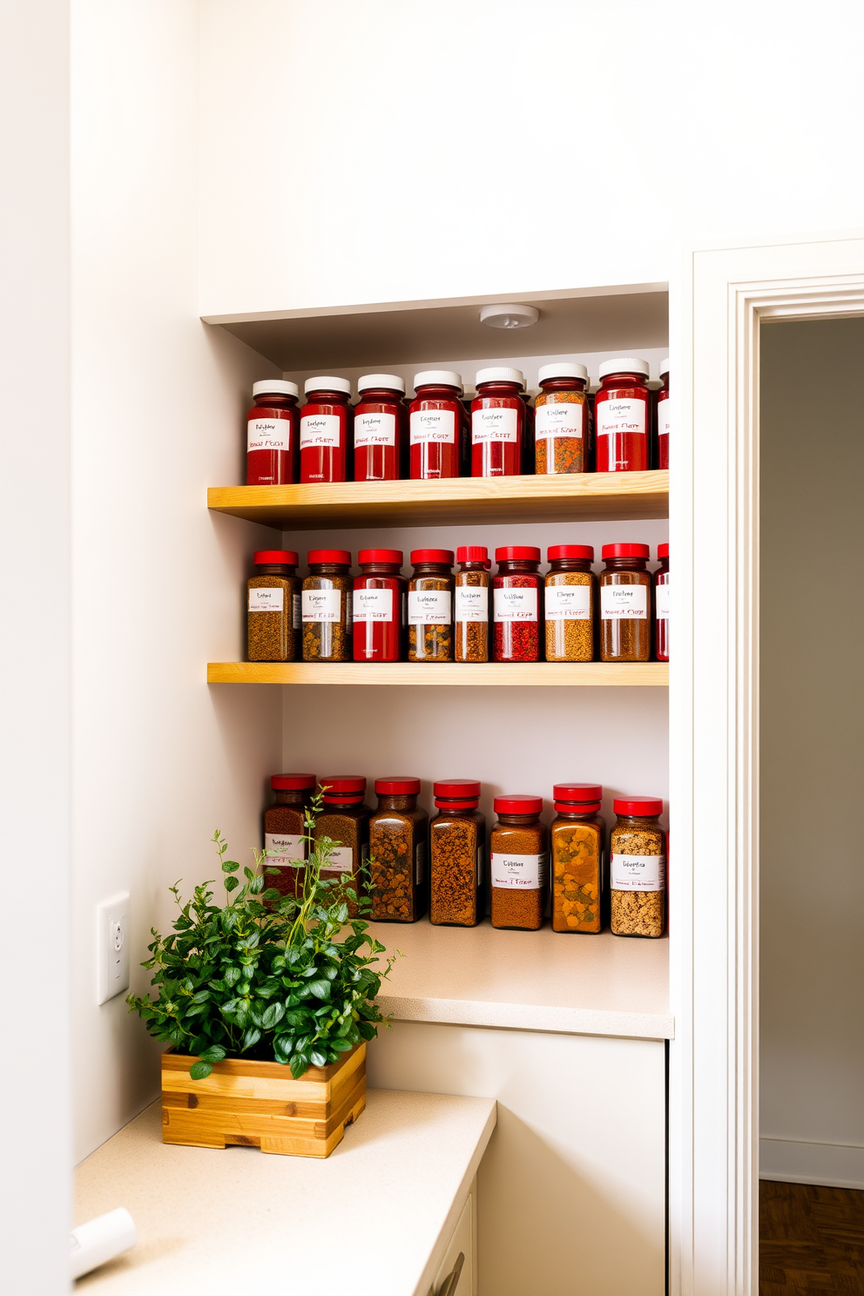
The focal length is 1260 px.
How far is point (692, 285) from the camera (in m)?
1.056
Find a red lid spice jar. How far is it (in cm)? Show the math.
Pixel: (518, 863)
Opposite edges: (518, 796), (518, 928)
Size in the image = 928 - 796 = 132 px
Real size ~ 13.1 cm
Depth = focal length * real size / size in the image = 1260 * 13.1 / 132 = 125.0 cm
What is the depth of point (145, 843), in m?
1.081
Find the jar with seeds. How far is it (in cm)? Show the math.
Pixel: (637, 867)
Opposite edges: (637, 797), (637, 934)
Size in the image = 934 - 797 = 137 px
Real size ~ 13.4 cm
Depth = focal length * real size / size in the image = 1260 * 13.4 / 137 = 123.2 cm
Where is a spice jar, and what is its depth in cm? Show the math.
Pixel: (577, 858)
Opposite edges: (577, 783), (577, 931)
Size in the image = 931 - 783 = 148 px
Real size ~ 14.6 cm
Depth = focal length * real size / size in the image = 1260 * 14.6 / 148 = 124.3 cm
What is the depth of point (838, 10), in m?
1.050
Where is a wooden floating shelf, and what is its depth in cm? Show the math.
Pixel: (448, 502)
Opposite edges: (207, 506), (666, 494)
Size in the image = sqrt((666 - 207)**2 + (506 - 494)**2) = 459 px
Real size ~ 43.0 cm
Depth = focal length * real size / size in the image = 1260 * 43.0 / 459 = 118.0 cm
